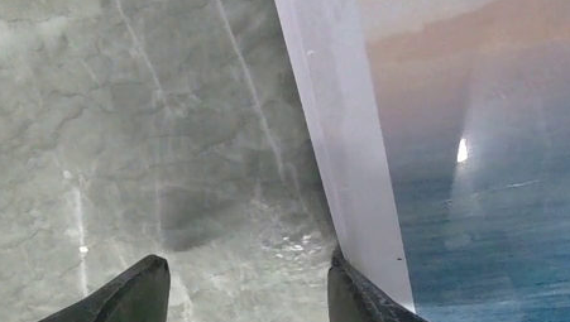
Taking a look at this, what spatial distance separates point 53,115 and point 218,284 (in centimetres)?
6.6

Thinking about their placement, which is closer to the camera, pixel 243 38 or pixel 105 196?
pixel 243 38

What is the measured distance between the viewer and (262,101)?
5.24 inches

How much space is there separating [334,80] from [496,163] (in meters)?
0.042

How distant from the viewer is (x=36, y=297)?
6.82 inches

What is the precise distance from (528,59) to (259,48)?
58 mm

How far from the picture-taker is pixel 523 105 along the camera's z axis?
0.122m

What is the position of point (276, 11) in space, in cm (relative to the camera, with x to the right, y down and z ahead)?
(-0.2, -3.3, 12.4)

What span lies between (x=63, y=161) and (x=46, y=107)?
1.5cm

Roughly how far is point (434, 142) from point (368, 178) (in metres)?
0.018

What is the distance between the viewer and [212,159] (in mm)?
142

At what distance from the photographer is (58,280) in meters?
0.169

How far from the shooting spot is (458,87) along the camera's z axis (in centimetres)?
12.3

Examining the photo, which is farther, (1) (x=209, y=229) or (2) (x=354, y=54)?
(1) (x=209, y=229)

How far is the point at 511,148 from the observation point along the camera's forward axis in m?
0.126

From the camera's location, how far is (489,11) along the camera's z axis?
116mm

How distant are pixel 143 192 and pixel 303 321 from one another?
0.196ft

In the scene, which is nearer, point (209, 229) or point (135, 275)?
point (135, 275)

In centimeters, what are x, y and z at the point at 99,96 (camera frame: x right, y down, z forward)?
(-4.8, -1.6, 14.0)

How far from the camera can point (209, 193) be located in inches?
5.76

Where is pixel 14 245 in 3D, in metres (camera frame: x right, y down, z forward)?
(-0.084, 0.026, 0.166)
